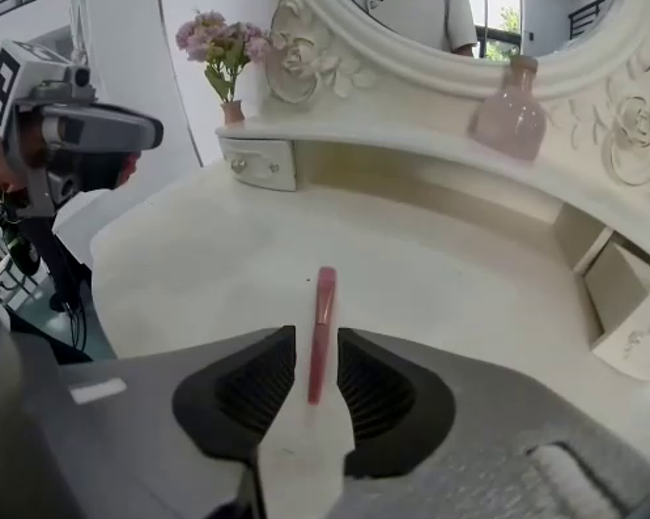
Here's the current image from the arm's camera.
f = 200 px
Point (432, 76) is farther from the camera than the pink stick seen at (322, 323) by 2.3 cm.
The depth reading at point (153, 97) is 40.3 cm.
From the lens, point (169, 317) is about 15.0 cm away.
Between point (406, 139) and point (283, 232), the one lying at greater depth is point (283, 232).
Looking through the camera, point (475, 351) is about 12.2 cm away.
